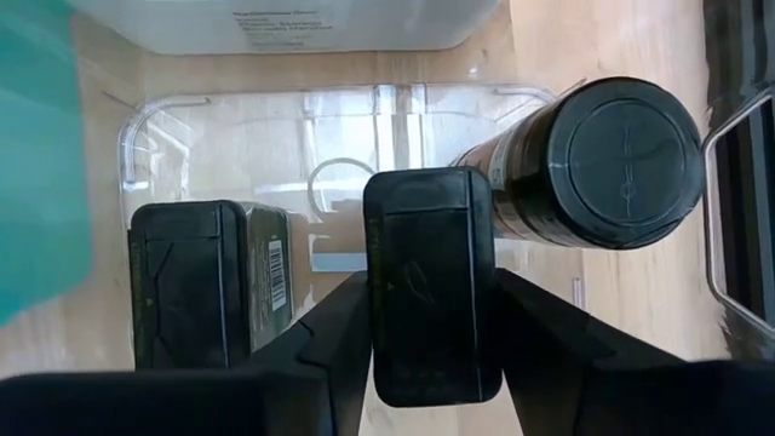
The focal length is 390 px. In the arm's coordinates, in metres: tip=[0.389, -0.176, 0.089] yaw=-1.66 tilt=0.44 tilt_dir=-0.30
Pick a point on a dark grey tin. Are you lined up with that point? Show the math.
Dark grey tin: at (431, 242)
Going straight down, the gripper lands at: (427, 286)
Offset right in the image ≈ -0.002 m
Offset up in the image ≈ 0.012 m
Image right, in the arm's axes = (cos(yaw), sin(yaw)) = (cos(-1.66), sin(-1.66)) = (-0.089, -0.996)
Image up, in the arm's axes = (-sin(yaw), cos(yaw)) = (0.996, -0.089)
Move = offset right * image right + offset up * image up = -0.002 * (-0.089, -0.996) + 0.012 * (0.996, -0.089) = (0.012, 0.001) m
Goal = tip + move = (0.389, -0.176) + (0.012, 0.001) = (0.401, -0.175) m
Length of the move = sqrt(0.012^2 + 0.001^2) = 0.012 m
Lined up (within 0.02 m)? 0.012 < 0.02, so yes
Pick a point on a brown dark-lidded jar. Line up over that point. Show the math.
Brown dark-lidded jar: at (606, 164)
Going straight down, the gripper lands at: (427, 286)
Offset right in the image ≈ 0.044 m
Offset up in the image ≈ 0.032 m
Image right, in the arm's axes = (cos(yaw), sin(yaw)) = (cos(-1.66), sin(-1.66)) = (-0.089, -0.996)
Image up, in the arm's axes = (-sin(yaw), cos(yaw)) = (0.996, -0.089)
Move = offset right * image right + offset up * image up = 0.044 * (-0.089, -0.996) + 0.032 * (0.996, -0.089) = (0.028, -0.047) m
Goal = tip + move = (0.389, -0.176) + (0.028, -0.047) = (0.417, -0.223) m
Length of the move = sqrt(0.028^2 + (-0.047)^2) = 0.055 m
Already lined up (within 0.02 m)? 0.055 >= 0.02, so no
